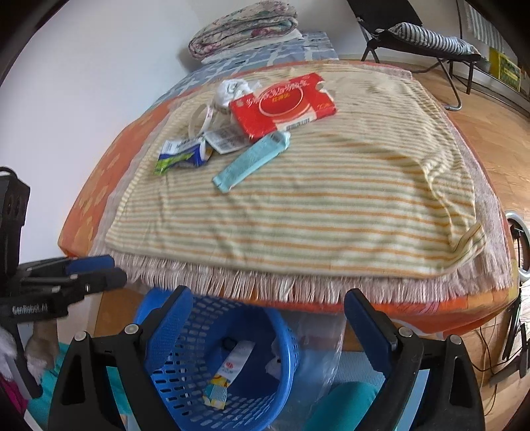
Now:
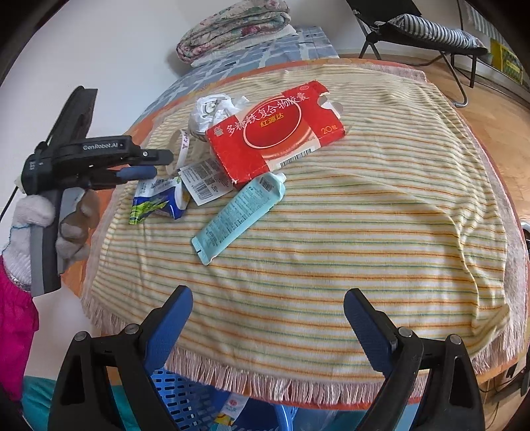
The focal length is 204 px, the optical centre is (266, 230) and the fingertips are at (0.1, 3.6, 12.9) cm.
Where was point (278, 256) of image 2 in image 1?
[284, 182]
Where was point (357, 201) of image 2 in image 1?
[343, 150]
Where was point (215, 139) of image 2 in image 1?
[236, 108]
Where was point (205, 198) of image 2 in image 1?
[226, 150]
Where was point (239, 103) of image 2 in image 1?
[254, 88]
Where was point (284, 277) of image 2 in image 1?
[289, 197]
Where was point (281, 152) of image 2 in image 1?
[287, 119]
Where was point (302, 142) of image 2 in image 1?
[303, 113]
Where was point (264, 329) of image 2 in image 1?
[272, 233]
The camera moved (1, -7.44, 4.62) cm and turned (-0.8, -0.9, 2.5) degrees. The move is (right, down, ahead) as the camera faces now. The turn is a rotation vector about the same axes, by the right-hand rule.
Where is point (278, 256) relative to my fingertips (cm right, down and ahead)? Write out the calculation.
In image 1: (284, 182)
Lens distortion: small
Without the rotation = (284, 182) rotated by (0.8, 0.9, -2.5) degrees = (285, 178)
Parallax in y = 178 − 256 = -78 px
Pixels from centre = 178 − 230 = -52 px
Depth = (focal length × move down − pixels from centre × move ahead) / parallax = (204 × (-7.44) − (-52) × 4.62) / (-78) = (-1517.76 − (-240.24)) / (-78) = -1277.52 / (-78) = 16.4 cm
Right of the camera = (x − centre x) × depth / focal length = (278 − 266) × 16.4 / 204 = 1.0 cm
Down from the camera = (y − centre y) × depth / focal length = (256 − 230) × 16.4 / 204 = 2.1 cm
From the fingertips = (right, down, depth) − fingertips = (1.0, 2.1, 16.4) − (0.1, 3.6, 12.9) = (0.9, -1.5, 3.5) cm
Is that point where the fingertips would close? no
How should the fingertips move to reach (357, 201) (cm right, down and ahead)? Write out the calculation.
In image 1: (343, 150)
Lens distortion: too large to triangulate
Depth by eye ≈ 16.2 cm
Right of the camera ≈ 7.8 cm
Down from the camera ≈ -2.5 cm
From the fingertips = (right, down, depth) − fingertips = (7.8, -2.5, 16.2) − (0.1, 3.6, 12.9) = (7.7, -6.1, 3.3) cm
Is that point where the fingertips would close? no
